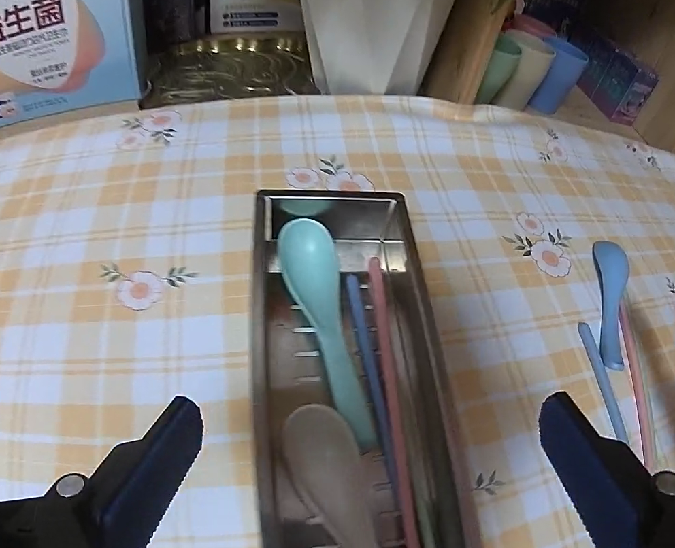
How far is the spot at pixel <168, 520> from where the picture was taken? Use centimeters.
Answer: about 17.7 cm
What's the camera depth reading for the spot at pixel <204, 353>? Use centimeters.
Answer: about 23.6 cm
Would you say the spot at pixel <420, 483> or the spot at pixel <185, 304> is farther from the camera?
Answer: the spot at pixel <185, 304>
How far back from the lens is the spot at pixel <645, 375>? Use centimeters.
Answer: about 25.8 cm
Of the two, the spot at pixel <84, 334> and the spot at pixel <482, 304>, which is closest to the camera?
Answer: the spot at pixel <84, 334>
